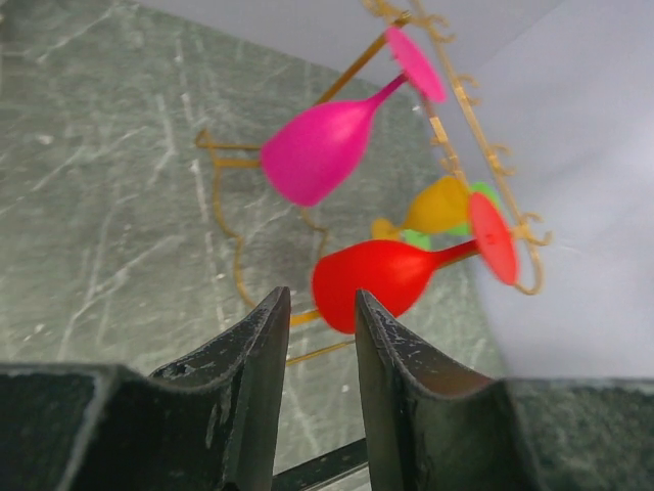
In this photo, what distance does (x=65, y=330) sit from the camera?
0.41m

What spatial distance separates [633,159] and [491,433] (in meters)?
0.86

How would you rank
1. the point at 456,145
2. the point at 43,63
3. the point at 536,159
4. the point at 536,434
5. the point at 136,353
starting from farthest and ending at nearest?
the point at 456,145
the point at 536,159
the point at 43,63
the point at 136,353
the point at 536,434

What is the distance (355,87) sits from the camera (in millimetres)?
883

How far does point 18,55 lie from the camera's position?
0.48 metres

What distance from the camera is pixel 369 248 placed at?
36.4 centimetres

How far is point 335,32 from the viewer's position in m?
0.76

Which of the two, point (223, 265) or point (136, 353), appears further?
point (223, 265)

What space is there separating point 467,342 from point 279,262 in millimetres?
439

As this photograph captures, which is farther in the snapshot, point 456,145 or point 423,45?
point 456,145

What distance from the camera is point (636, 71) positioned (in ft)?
2.27

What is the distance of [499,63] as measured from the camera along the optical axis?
34.82 inches

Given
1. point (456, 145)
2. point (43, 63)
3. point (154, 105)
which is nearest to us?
point (43, 63)

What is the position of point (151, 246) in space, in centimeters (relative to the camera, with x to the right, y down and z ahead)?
(-21.5, -0.3, 49.1)

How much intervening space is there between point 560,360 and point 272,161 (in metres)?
0.73

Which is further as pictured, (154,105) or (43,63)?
(154,105)

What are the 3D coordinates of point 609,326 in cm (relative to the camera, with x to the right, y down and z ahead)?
(52.2, 14.4, 72.7)

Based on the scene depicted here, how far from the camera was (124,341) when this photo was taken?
17.11 inches

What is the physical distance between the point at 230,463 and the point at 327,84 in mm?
849

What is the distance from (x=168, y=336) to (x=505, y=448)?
0.48 meters

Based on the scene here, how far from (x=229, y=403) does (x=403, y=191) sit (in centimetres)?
82.0

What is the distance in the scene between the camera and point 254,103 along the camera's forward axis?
2.239ft

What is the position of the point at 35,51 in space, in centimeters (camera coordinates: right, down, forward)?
(-36.1, -24.4, 49.0)
